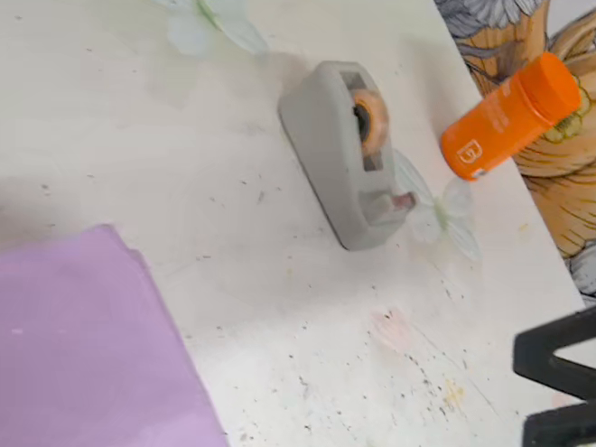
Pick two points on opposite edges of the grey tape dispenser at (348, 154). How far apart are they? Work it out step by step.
True span ≈ 6.3 cm
Endpoints: (306, 175), (390, 135)
Span in pixels = √((390 - 306)² + (175 - 135)²) = 93 px
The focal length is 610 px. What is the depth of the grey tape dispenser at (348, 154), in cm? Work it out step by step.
Distance from the camera = focal length · true span / span in pixels = 610 · 6.3 / 93 = 41.3 cm
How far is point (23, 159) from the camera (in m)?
0.313
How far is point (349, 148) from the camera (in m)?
0.412
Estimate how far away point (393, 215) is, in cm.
41.3
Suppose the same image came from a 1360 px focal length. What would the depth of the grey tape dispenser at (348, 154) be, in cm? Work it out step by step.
Distance from the camera = focal length · true span / span in pixels = 1360 · 6.3 / 93 = 92.1 cm
